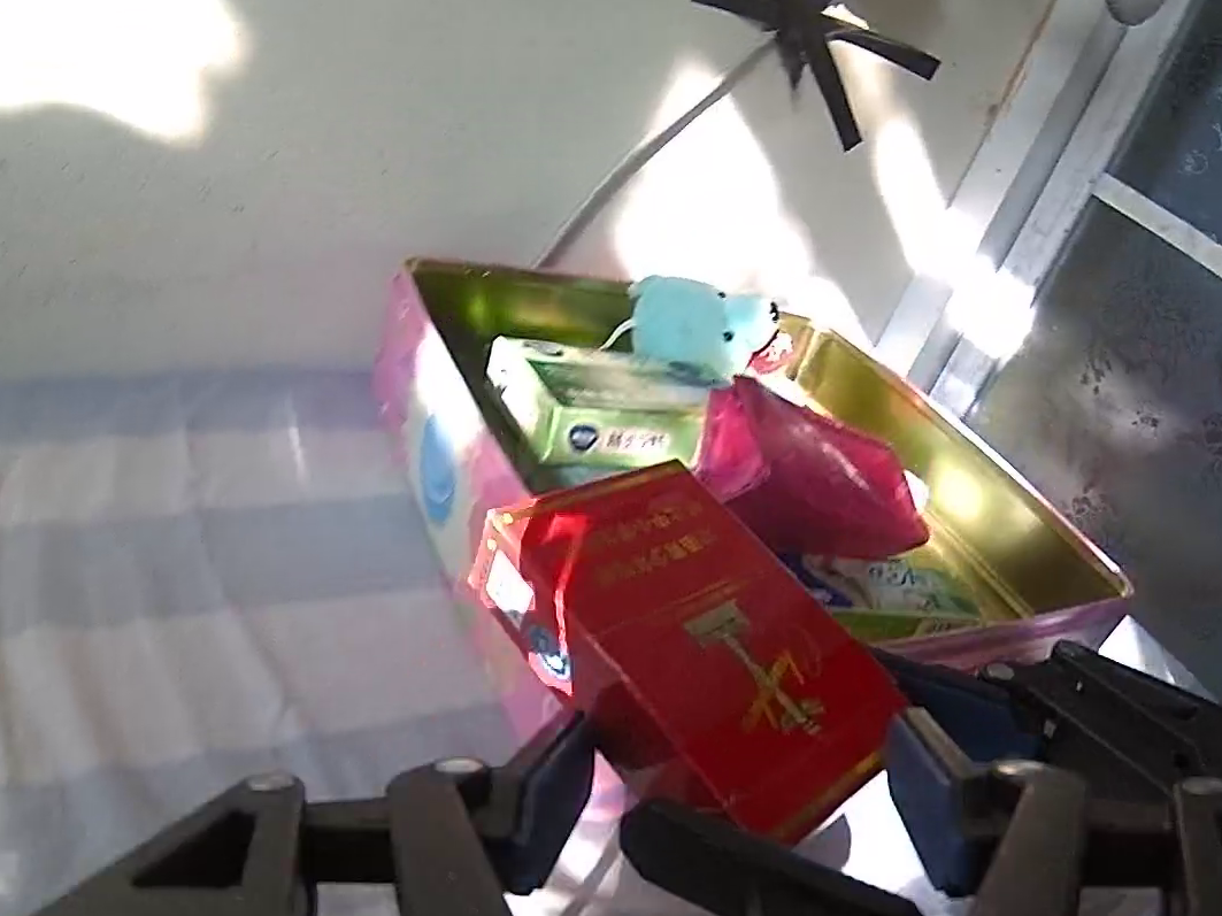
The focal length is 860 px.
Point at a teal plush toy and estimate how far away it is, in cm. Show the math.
Position in the image: (704, 328)
Opposite edges: (633, 315), (765, 344)
Span in pixels = √((765 − 633)² + (344 − 315)²) = 135 px
Actual span ≈ 7.7 cm
Depth = focal length × actual span ÷ span in pixels = 860 × 7.7 ÷ 135 = 49.1 cm
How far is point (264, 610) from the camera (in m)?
0.272
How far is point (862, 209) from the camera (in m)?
0.636
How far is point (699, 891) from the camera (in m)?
0.144
